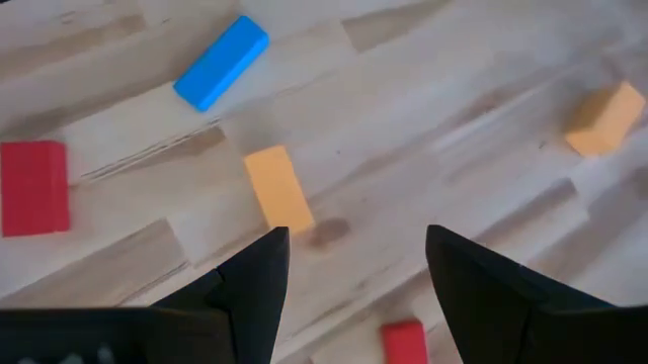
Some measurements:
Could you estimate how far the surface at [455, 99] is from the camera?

Approximately 29.0 centimetres.

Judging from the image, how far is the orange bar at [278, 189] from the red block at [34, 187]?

Approximately 15.5 centimetres.

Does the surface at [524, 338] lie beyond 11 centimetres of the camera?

No.

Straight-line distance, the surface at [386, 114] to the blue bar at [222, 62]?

Approximately 13.5 centimetres.

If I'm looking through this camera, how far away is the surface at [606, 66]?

Approximately 32.7 centimetres.

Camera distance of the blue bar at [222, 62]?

Approximately 23.6 centimetres.

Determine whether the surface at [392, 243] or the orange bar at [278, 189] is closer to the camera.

The orange bar at [278, 189].

